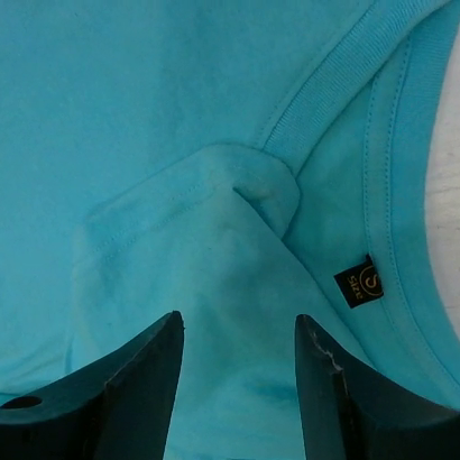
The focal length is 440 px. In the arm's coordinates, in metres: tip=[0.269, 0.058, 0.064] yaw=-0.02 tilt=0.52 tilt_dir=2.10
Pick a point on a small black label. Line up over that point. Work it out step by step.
Small black label: pixel (359, 283)
Spot straight below the gripper: (271, 272)
Gap right in the image ≈ 0.037 m
Gap up in the image ≈ -0.001 m
Image right, in the arm's axes = (cos(yaw), sin(yaw)) = (cos(-0.02), sin(-0.02)) = (1.000, -0.020)
Image up, in the arm's axes = (-sin(yaw), cos(yaw)) = (0.020, 1.000)
Move = gap right × image right + gap up × image up = 0.037 × (1.000, -0.020) + (-0.001) × (0.020, 1.000) = (0.037, -0.002) m
New position = tip + move = (0.269, 0.058) + (0.037, -0.002) = (0.306, 0.056) m
Distance to move = √(0.037² + (-0.002)²) = 0.037 m
Lined up before the move (within 0.02 m)? 0.037 ≥ 0.02, so no
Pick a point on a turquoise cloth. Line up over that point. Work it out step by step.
Turquoise cloth: pixel (115, 163)
Spot straight below the gripper: (271, 272)
Gap right in the image ≈ -0.074 m
Gap up in the image ≈ 0.040 m
Image right, in the arm's axes = (cos(yaw), sin(yaw)) = (cos(-0.02), sin(-0.02)) = (1.000, -0.020)
Image up, in the arm's axes = (-sin(yaw), cos(yaw)) = (0.020, 1.000)
Move = gap right × image right + gap up × image up = -0.074 × (1.000, -0.020) + 0.040 × (0.020, 1.000) = (-0.073, 0.041) m
New position = tip + move = (0.269, 0.058) + (-0.073, 0.041) = (0.196, 0.099) m
Distance to move = √((-0.073)² + 0.041²) = 0.084 m
Lined up before the move (within 0.02 m)? 0.084 ≥ 0.02, so no
